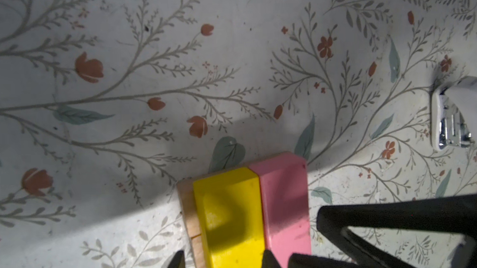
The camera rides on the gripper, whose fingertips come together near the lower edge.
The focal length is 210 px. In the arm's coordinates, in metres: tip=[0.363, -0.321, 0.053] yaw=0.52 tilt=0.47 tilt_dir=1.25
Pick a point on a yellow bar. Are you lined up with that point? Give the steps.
Yellow bar: pixel (231, 231)
Going straight down, the gripper lands at: (214, 252)
Error right in the image ≈ 0.009 m
Error up in the image ≈ 0.009 m
Image right, in the arm's axes = (cos(yaw), sin(yaw)) = (cos(0.52), sin(0.52)) = (0.868, 0.497)
Image up, in the arm's axes = (-sin(yaw), cos(yaw)) = (-0.497, 0.868)
Move = error right · image right + error up · image up = 0.009 · (0.868, 0.497) + 0.009 · (-0.497, 0.868) = (0.003, 0.012) m
Goal = tip + move = (0.363, -0.321) + (0.003, 0.012) = (0.366, -0.309) m
Distance to move = √(0.003² + 0.012²) = 0.012 m
Lined up (within 0.02 m)? 0.012 < 0.02, so yes
